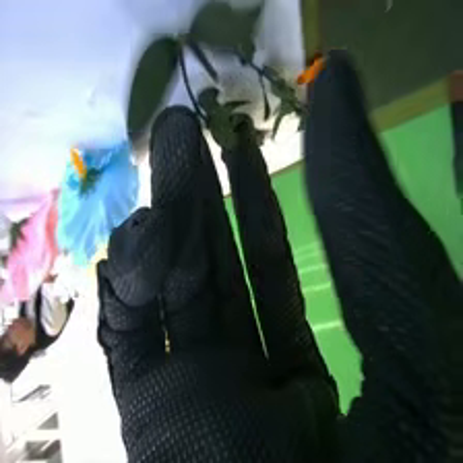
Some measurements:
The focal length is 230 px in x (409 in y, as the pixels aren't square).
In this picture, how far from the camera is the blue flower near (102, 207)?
~11 cm.
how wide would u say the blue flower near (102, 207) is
~4 cm.
